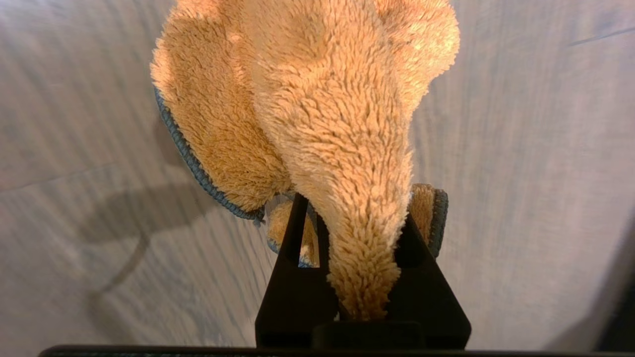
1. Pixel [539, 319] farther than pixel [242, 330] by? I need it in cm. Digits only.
9.4
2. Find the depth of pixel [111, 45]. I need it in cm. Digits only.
14.0
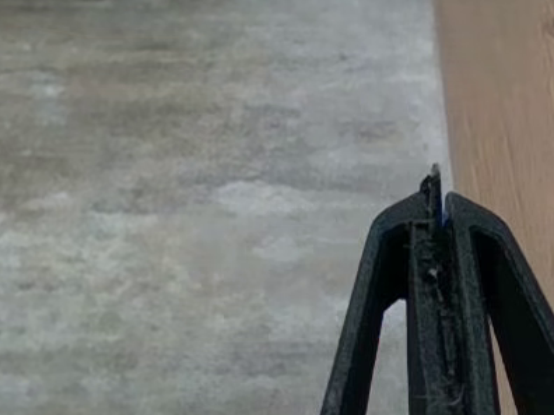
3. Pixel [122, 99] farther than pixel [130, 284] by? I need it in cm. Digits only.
32.6
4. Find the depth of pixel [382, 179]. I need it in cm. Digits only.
146.2
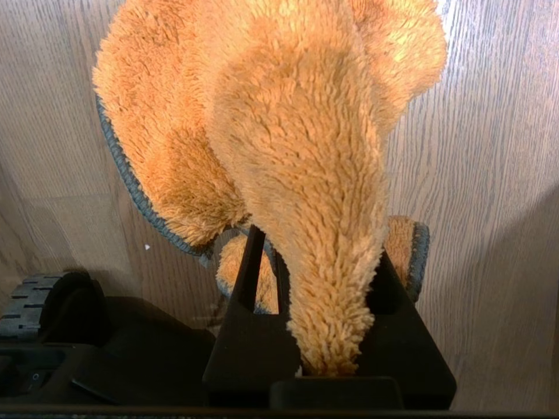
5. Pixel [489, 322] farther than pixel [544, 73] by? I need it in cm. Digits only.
14.7
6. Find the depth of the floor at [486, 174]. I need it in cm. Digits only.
47.7
